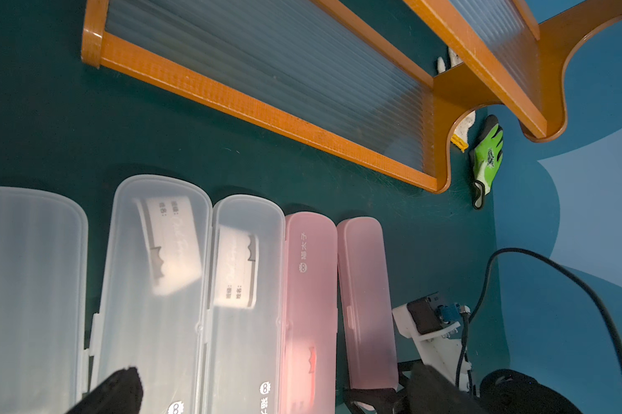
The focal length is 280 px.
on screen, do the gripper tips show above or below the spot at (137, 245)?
below
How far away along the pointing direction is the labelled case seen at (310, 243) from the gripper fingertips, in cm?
~18.6 cm
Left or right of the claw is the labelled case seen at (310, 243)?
right
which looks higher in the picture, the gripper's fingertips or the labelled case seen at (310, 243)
the labelled case seen at (310, 243)
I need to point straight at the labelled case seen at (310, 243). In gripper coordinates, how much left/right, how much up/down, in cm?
3.5 cm to the right / 7.9 cm down
